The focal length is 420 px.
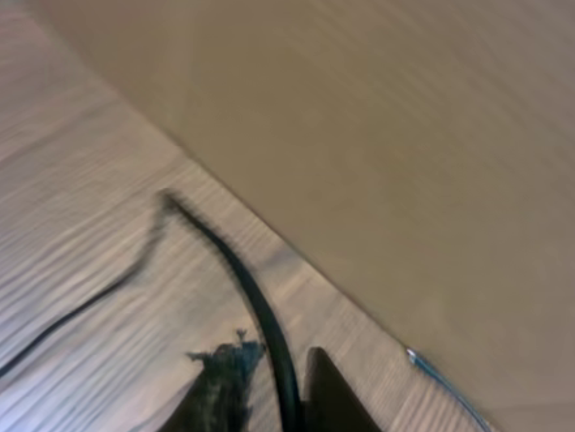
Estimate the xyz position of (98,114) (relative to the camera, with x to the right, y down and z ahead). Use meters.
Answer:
(-0.173, -0.093, 0.381)

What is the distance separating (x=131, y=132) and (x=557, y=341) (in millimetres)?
371

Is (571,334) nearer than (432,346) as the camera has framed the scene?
Yes

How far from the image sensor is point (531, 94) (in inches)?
7.92

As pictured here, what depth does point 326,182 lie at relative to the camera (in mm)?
312

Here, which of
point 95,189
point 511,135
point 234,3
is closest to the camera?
point 511,135

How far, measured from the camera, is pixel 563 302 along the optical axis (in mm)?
257

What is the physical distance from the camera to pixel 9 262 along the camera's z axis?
0.984ft

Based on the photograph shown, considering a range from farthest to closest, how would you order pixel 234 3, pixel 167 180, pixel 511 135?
pixel 167 180, pixel 234 3, pixel 511 135

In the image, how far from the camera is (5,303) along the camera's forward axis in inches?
11.32

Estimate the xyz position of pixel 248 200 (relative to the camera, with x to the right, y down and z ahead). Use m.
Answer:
(-0.035, -0.014, 0.383)

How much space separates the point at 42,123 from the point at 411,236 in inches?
12.54

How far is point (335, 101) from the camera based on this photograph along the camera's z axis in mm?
266

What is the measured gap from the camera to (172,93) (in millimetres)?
352

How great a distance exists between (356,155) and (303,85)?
58mm

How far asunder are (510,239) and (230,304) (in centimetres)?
20.7

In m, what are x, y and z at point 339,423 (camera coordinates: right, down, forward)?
(0.008, 0.030, 0.061)

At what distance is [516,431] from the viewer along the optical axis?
357mm

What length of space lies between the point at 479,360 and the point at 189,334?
0.739 feet

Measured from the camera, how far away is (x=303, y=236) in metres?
0.370

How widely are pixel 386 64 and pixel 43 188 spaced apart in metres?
0.276

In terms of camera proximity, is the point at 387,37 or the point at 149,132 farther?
the point at 149,132

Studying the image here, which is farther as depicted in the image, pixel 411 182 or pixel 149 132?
pixel 149 132
